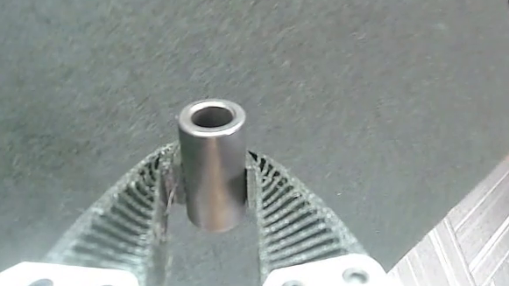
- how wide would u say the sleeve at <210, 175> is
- 1.8 cm.
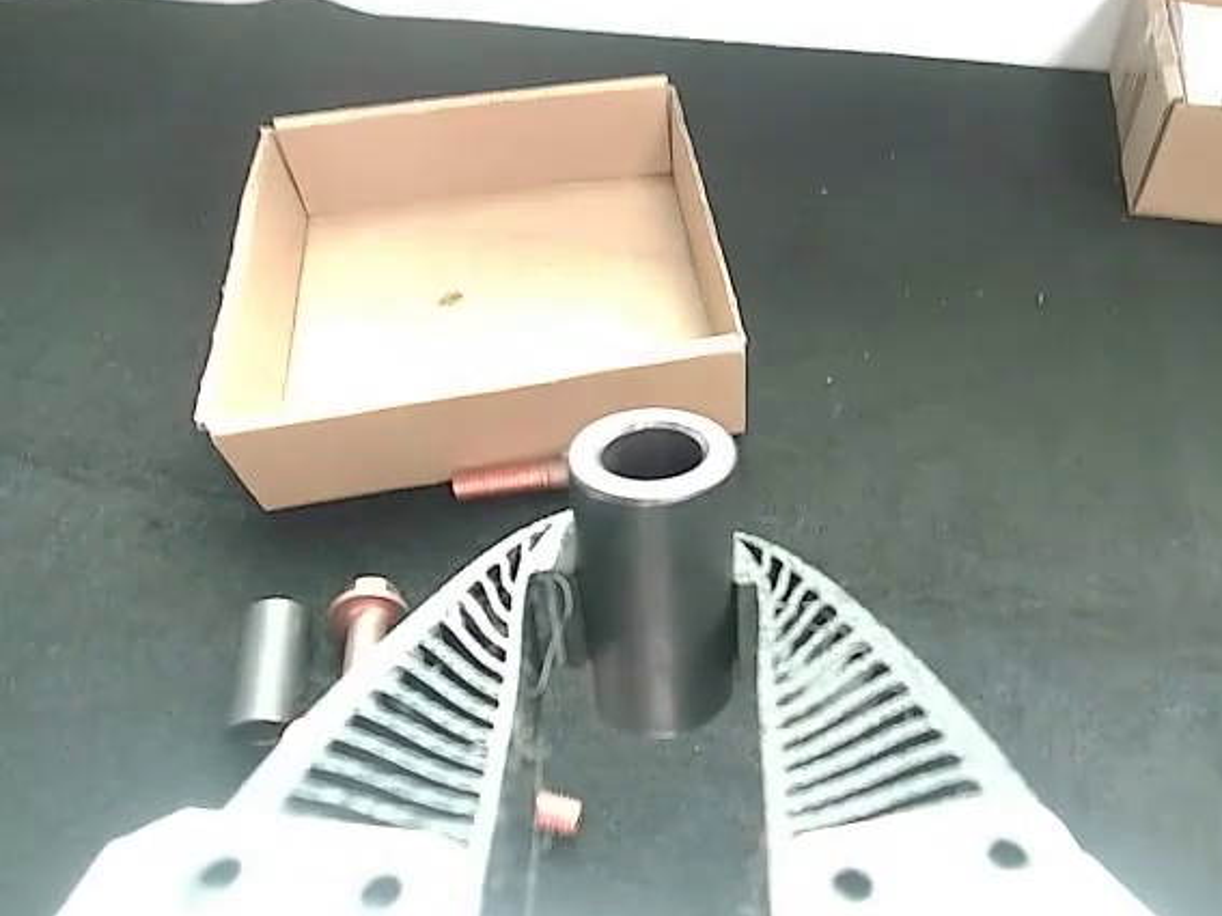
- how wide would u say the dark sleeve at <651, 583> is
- 1.9 cm.
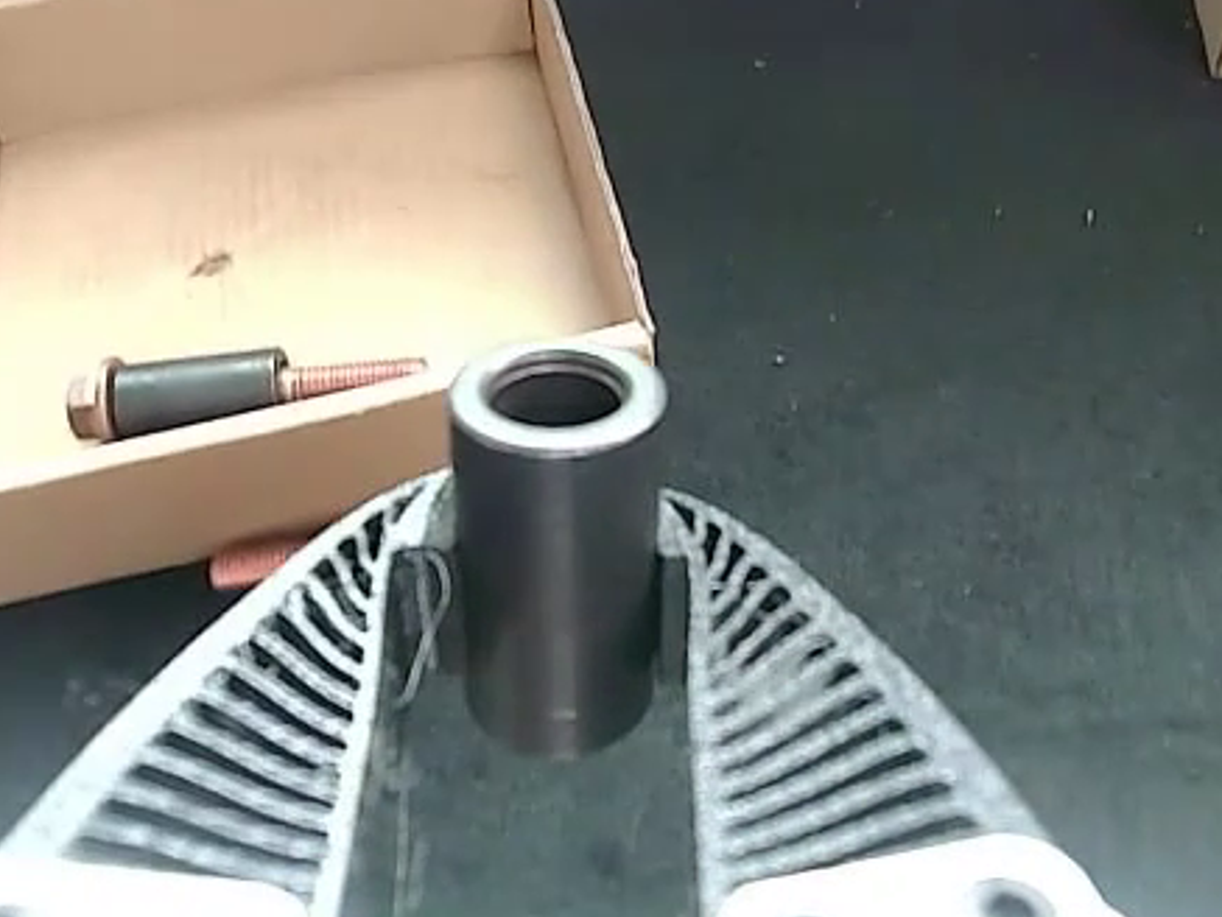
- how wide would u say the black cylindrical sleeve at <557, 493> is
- 1.8 cm.
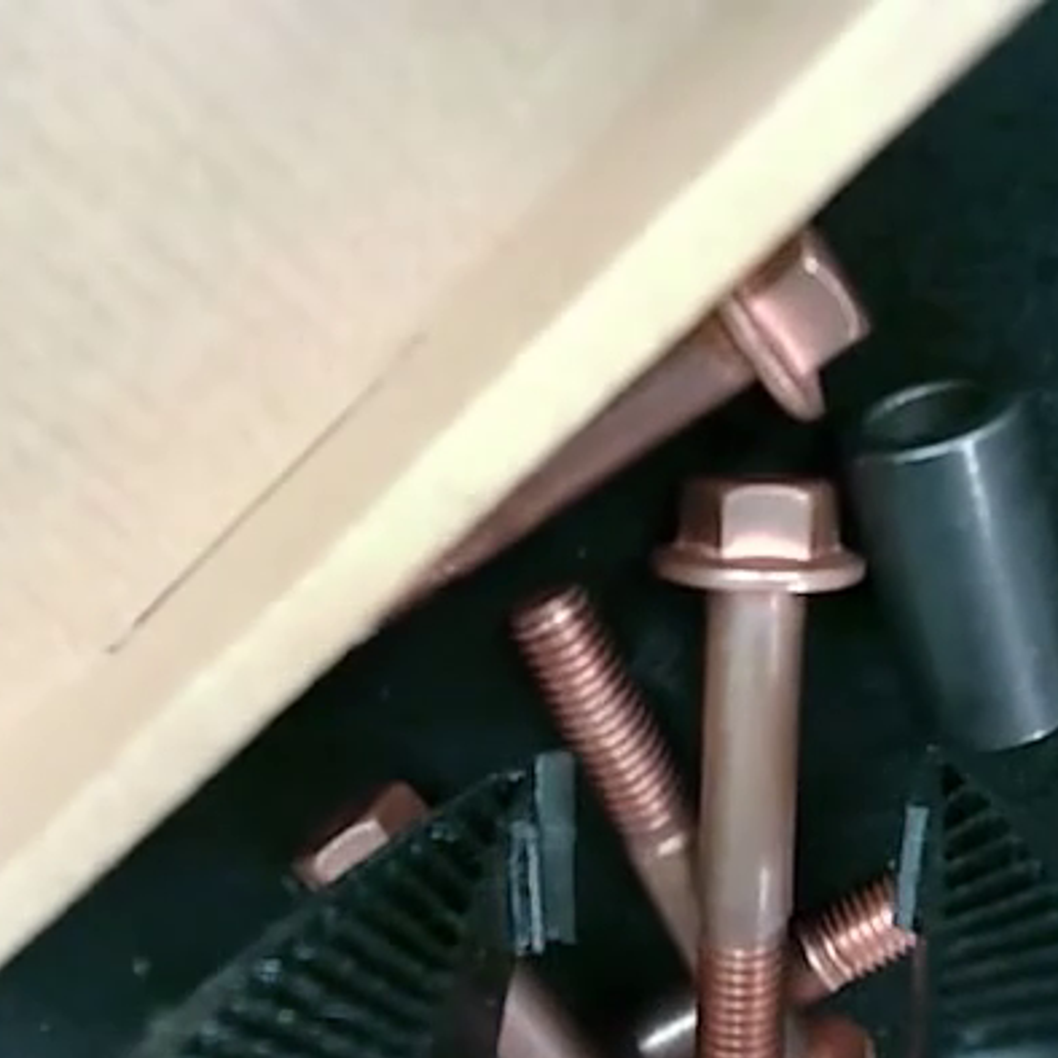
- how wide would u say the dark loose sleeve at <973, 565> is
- 1.8 cm.
